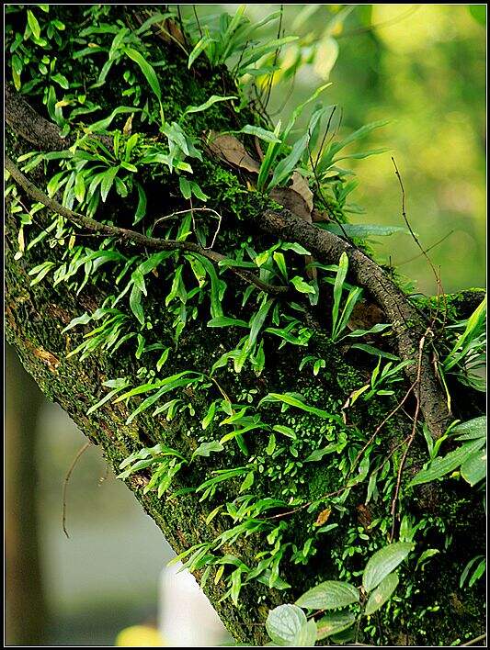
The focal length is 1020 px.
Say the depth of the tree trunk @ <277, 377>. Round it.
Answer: Estimated at 116 centimeters.
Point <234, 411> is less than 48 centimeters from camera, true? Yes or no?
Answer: No.
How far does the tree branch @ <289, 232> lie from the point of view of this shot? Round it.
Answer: I'd estimate 119 centimeters.
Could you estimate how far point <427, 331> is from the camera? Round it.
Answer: Roughly 115 centimeters.
